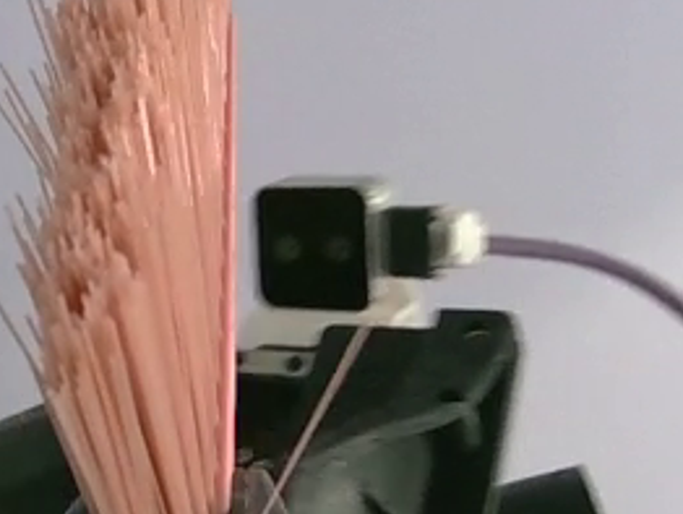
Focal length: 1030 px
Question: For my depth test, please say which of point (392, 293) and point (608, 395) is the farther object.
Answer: Of point (392, 293) and point (608, 395), the one farther from the camera is point (608, 395).

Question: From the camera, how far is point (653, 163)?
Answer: The camera sees point (653, 163) at a depth of 0.807 metres.

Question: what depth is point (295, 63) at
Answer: From where the picture was taken, point (295, 63) is about 0.776 metres away.

